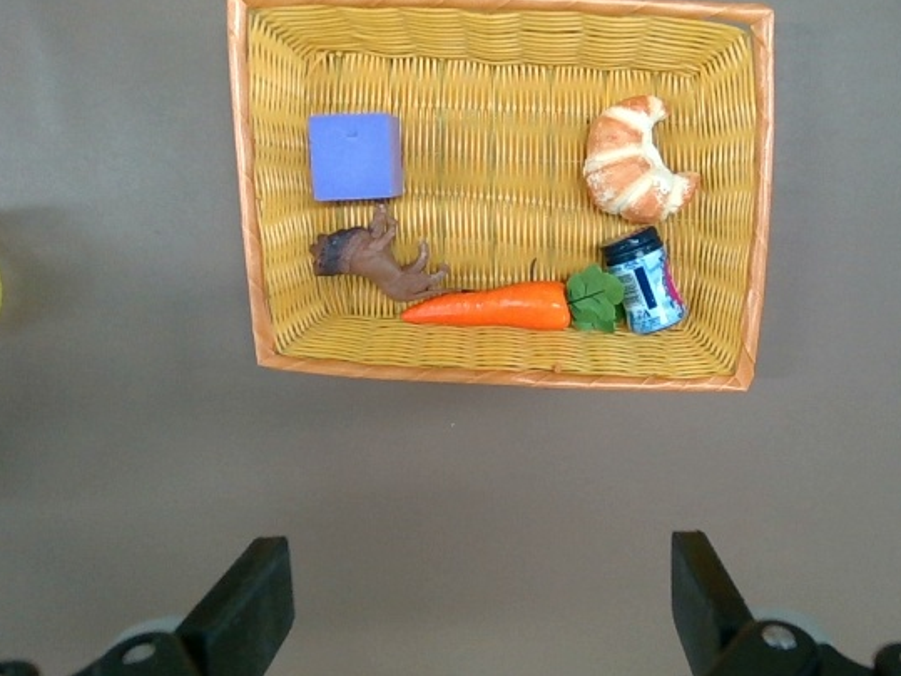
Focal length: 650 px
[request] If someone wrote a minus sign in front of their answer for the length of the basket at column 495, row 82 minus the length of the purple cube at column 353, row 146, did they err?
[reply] yes
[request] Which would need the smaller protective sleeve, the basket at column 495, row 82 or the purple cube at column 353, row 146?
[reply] the purple cube
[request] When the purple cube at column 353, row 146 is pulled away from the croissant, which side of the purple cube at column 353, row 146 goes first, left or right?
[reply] left
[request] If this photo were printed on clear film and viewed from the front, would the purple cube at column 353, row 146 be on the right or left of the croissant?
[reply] left
